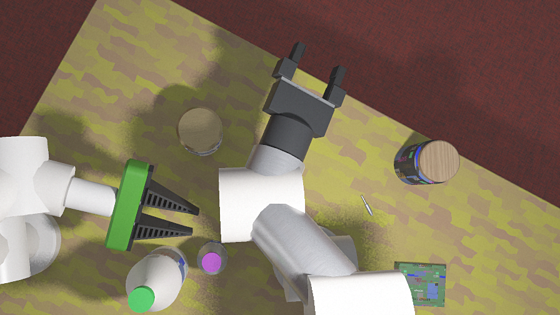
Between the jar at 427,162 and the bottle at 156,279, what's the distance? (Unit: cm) 45.6 centimetres.
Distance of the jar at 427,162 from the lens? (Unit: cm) 88.1 centimetres.
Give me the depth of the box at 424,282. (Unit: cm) 97.7 centimetres.
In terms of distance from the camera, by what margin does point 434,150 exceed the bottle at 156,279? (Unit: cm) 15.2 centimetres.
